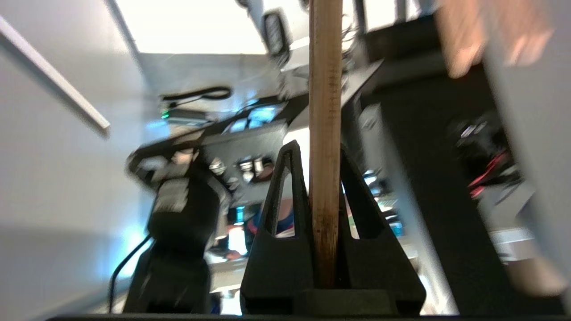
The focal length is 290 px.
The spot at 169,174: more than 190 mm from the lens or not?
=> Yes.
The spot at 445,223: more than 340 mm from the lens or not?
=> No.
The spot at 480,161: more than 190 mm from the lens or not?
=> Yes.
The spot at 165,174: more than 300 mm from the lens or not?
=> Yes.
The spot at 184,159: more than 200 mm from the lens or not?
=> Yes.
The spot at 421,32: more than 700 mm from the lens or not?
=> No.
